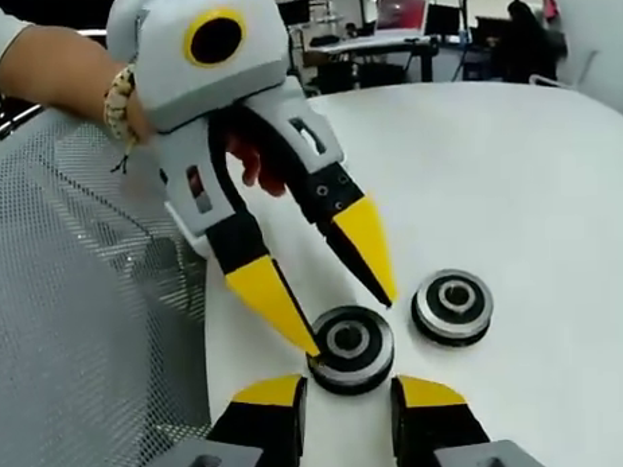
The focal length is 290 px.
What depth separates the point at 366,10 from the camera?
13.395ft

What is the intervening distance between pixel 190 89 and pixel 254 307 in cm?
9.8

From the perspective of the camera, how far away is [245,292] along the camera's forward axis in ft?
0.380

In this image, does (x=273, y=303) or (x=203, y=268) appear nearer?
(x=273, y=303)

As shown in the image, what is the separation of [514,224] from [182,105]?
23.3cm

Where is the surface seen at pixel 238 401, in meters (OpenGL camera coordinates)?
(-0.027, -0.058, -0.084)

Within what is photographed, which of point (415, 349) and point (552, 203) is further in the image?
point (552, 203)

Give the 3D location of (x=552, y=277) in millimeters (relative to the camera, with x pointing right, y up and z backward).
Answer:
(157, -29, -136)

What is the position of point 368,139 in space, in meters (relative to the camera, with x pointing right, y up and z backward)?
(0.068, 0.117, -0.334)

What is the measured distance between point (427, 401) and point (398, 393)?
1.5cm

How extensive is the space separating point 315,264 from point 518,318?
0.133m

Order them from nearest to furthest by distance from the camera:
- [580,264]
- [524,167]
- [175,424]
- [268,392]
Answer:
[268,392] → [175,424] → [580,264] → [524,167]

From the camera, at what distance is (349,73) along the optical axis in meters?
3.091

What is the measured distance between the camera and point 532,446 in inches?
2.81

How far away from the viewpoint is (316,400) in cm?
12.0

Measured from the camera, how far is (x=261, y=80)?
124 mm

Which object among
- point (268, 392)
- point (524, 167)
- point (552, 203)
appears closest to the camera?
point (268, 392)

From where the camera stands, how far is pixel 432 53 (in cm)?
61.1

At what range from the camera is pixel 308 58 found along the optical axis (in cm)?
357.2

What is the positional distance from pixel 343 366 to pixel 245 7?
16.0 cm

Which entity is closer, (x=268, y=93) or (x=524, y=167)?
(x=268, y=93)

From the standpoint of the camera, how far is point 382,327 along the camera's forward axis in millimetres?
124

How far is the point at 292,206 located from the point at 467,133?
0.835 feet
